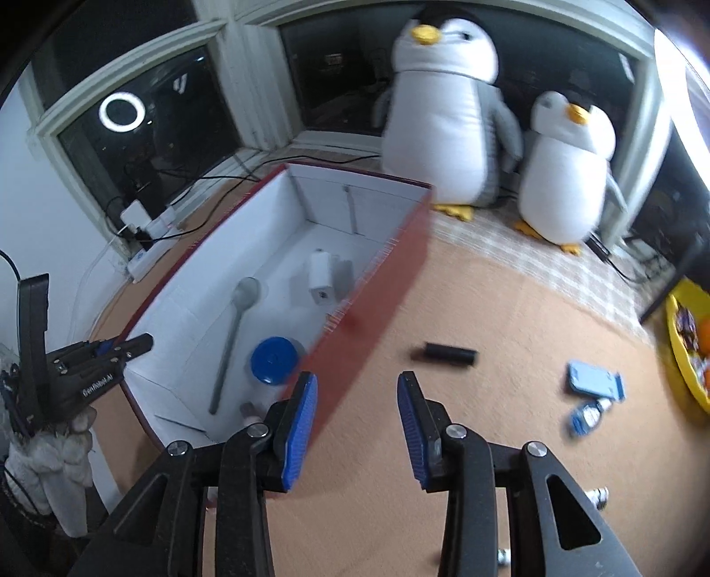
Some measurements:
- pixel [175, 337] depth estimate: 0.260 metres
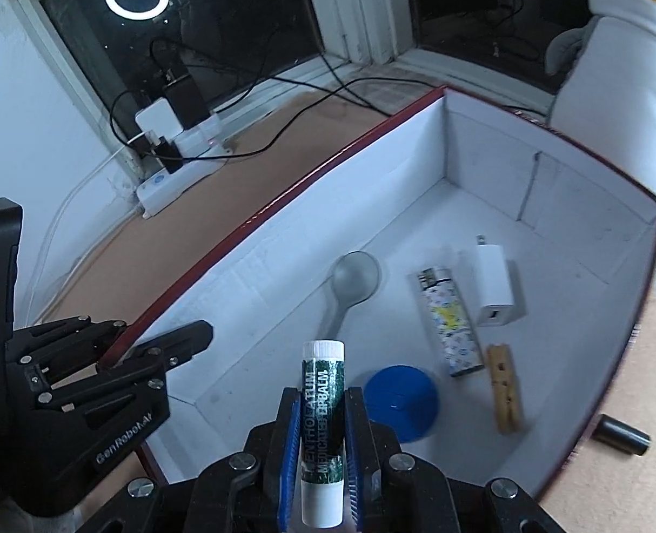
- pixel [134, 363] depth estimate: 0.133 metres
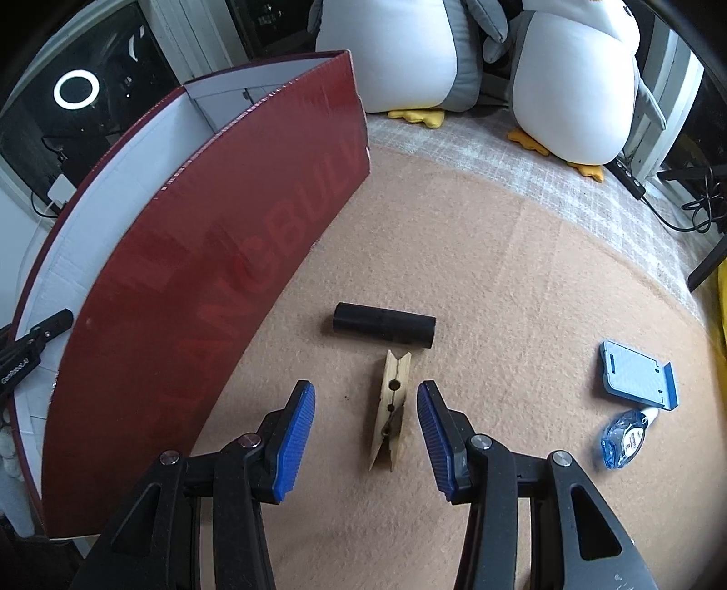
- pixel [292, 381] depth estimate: 0.147 metres
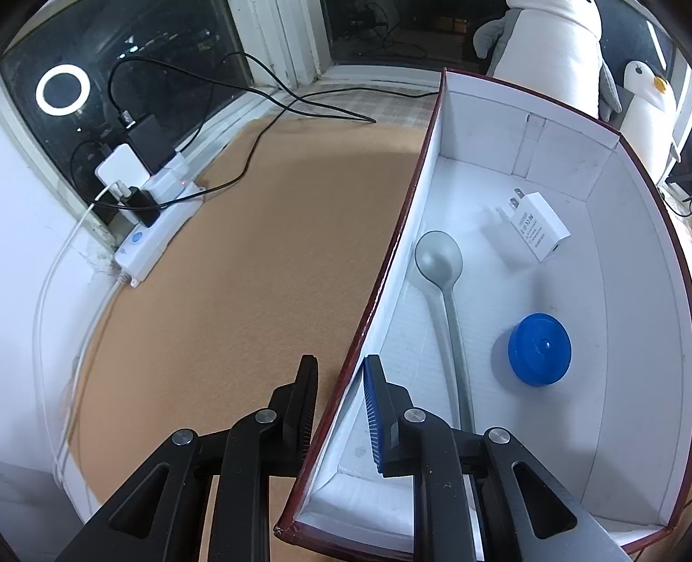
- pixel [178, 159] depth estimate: 0.253 metres
